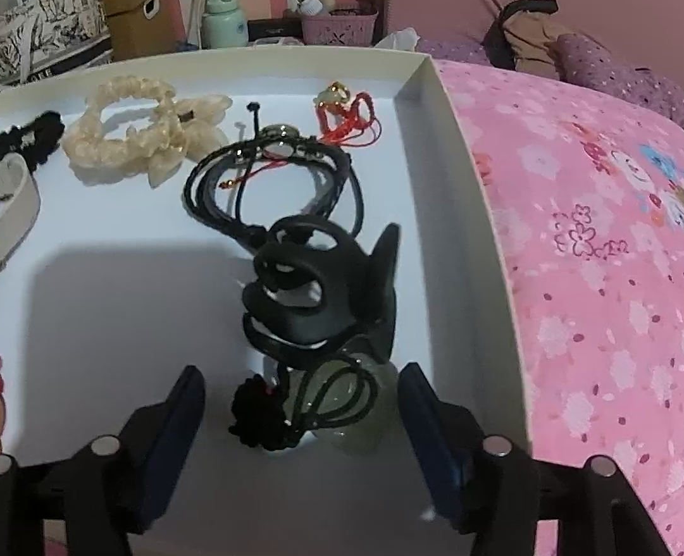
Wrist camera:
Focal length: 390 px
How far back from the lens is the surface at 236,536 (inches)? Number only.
4
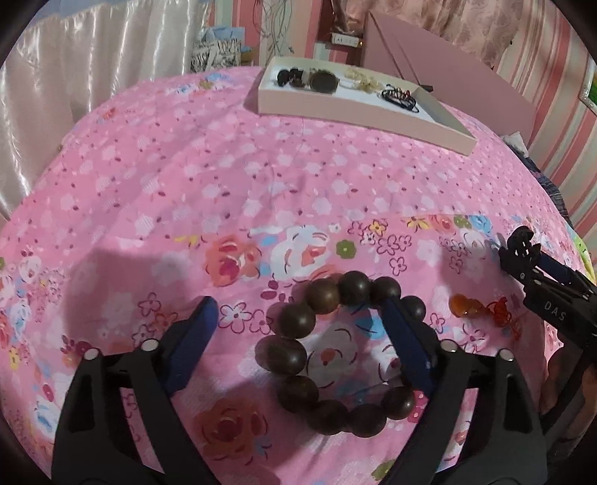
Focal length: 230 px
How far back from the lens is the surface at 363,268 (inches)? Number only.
6
